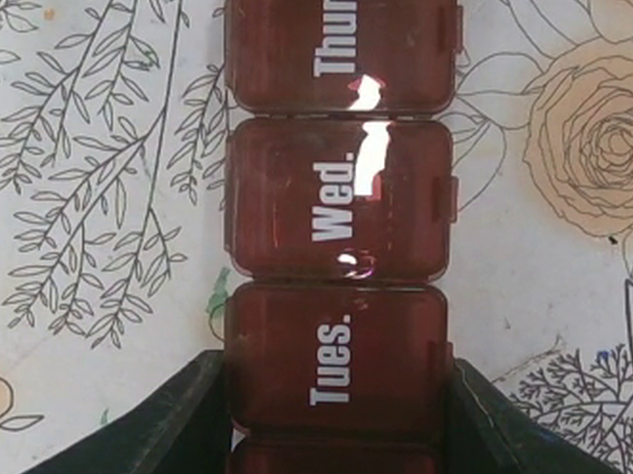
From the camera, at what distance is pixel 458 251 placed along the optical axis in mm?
154

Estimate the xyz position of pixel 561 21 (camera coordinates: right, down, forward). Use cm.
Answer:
(5.0, -4.3, 15.3)

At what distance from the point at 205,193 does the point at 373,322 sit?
1.87 inches

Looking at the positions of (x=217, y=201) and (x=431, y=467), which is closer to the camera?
(x=431, y=467)

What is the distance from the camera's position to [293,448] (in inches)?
5.14

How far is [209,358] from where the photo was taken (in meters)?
0.14

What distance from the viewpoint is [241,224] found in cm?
13.3

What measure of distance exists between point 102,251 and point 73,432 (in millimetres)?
39

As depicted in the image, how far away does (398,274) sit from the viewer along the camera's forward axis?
0.13m

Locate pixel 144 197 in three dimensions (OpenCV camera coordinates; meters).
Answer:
(-0.035, -0.008, 0.155)

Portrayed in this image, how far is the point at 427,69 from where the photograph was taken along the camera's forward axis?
0.13m

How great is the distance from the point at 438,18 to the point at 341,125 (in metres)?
0.02

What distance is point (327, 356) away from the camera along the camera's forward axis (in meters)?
0.13

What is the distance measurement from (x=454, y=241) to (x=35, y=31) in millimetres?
95

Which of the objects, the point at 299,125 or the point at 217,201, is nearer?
the point at 299,125

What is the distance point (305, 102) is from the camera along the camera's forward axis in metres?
0.13

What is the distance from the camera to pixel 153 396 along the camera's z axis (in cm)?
11.5

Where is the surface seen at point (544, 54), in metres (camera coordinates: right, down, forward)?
(0.046, -0.037, 0.153)

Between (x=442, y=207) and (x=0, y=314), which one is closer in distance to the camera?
(x=442, y=207)

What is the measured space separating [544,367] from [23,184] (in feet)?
0.37
